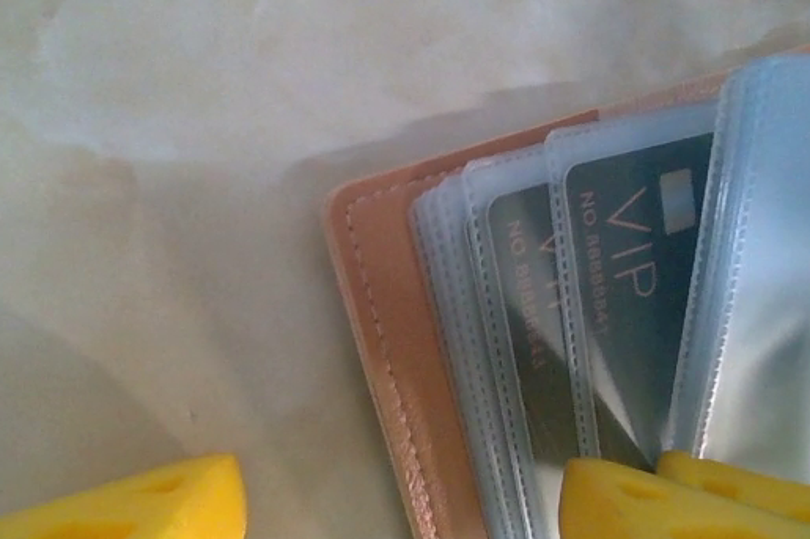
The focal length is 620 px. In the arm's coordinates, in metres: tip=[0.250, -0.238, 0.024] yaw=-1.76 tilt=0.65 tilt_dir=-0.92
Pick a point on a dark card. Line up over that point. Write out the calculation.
Dark card: at (634, 201)
Where the gripper would land: (369, 467)
Offset right in the picture ≈ 0.045 m
Offset up in the picture ≈ 0.045 m
Picture right, in the arm's axes = (cos(yaw), sin(yaw)) = (cos(-1.76), sin(-1.76)) = (-0.188, -0.982)
Picture up, in the arm's axes = (-sin(yaw), cos(yaw)) = (0.982, -0.188)
Move = offset right × picture right + offset up × picture up = 0.045 × (-0.188, -0.982) + 0.045 × (0.982, -0.188) = (0.036, -0.053) m
Target = tip + move = (0.250, -0.238) + (0.036, -0.053) = (0.286, -0.291) m
Length of the move = √(0.036² + (-0.053)²) = 0.064 m
Lined up already (within 0.02 m)? 0.064 ≥ 0.02, so no
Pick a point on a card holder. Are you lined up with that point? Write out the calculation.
Card holder: at (768, 337)
Where the gripper would land: (369, 467)
Offset right in the picture ≈ 0.065 m
Offset up in the picture ≈ 0.021 m
Picture right, in the arm's axes = (cos(yaw), sin(yaw)) = (cos(-1.76), sin(-1.76)) = (-0.188, -0.982)
Picture up, in the arm's axes = (-sin(yaw), cos(yaw)) = (0.982, -0.188)
Move = offset right × picture right + offset up × picture up = 0.065 × (-0.188, -0.982) + 0.021 × (0.982, -0.188) = (0.008, -0.068) m
Target = tip + move = (0.250, -0.238) + (0.008, -0.068) = (0.258, -0.306) m
Length of the move = √(0.008² + (-0.068)²) = 0.068 m
Lined up (within 0.02 m)? 0.068 ≥ 0.02, so no
